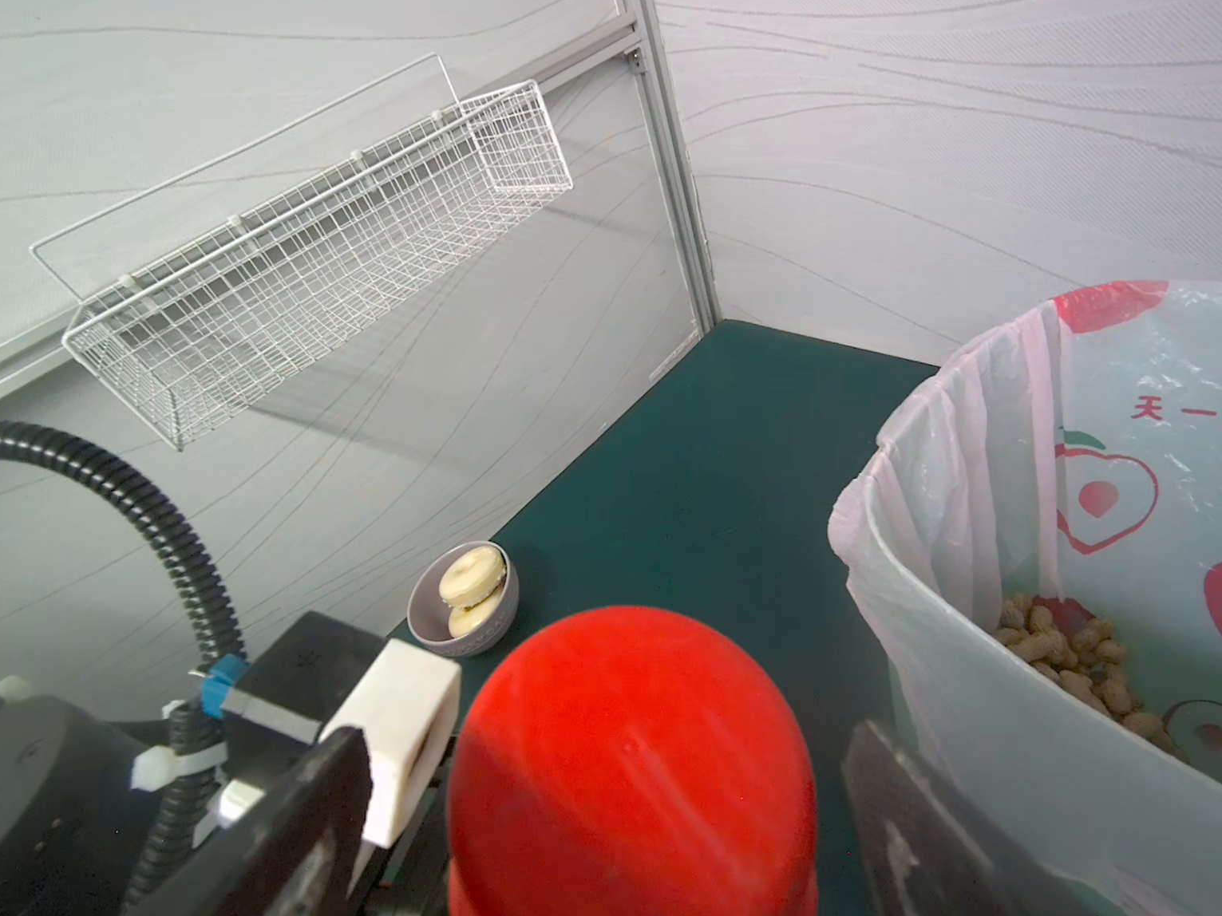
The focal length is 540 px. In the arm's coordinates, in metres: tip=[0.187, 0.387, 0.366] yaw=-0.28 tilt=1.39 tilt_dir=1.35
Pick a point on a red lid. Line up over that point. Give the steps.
Red lid: at (634, 764)
Going straight down, the gripper lands at: (605, 757)
Error right in the picture ~ 0.006 m
Error up in the picture ~ -0.004 m
Picture right, in the arm's axes = (cos(yaw), sin(yaw)) = (cos(-0.28), sin(-0.28)) = (0.961, -0.276)
Picture up, in the arm's axes = (-sin(yaw), cos(yaw)) = (0.276, 0.961)
Move = error right * picture right + error up * picture up = 0.006 * (0.961, -0.276) + (-0.004) * (0.276, 0.961) = (0.005, -0.005) m
Target = tip + move = (0.187, 0.387) + (0.005, -0.005) = (0.192, 0.382) m
Distance to move = sqrt(0.005**2 + (-0.005)**2) = 0.007 m
Lined up before the move (within 0.02 m)? 0.007 < 0.02, so yes
